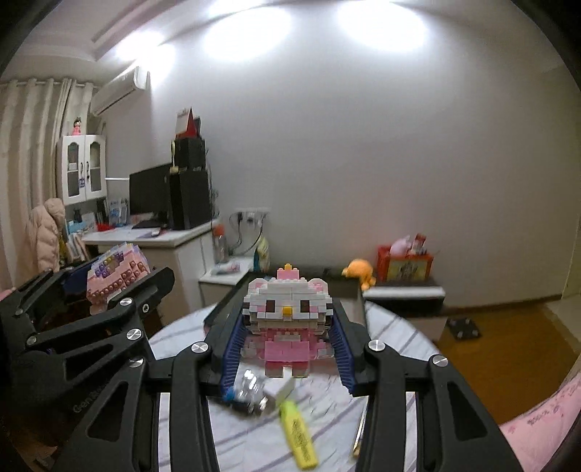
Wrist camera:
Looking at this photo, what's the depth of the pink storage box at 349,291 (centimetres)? 51 cm.
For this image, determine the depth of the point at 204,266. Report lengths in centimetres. 136 cm.
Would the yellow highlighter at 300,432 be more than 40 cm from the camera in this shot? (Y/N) N.
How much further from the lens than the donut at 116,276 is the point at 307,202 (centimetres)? 129 cm.
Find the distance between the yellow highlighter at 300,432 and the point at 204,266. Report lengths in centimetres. 128 cm.
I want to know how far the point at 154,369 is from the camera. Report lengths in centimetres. 6 cm.
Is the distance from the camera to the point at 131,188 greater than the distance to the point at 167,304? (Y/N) Y.
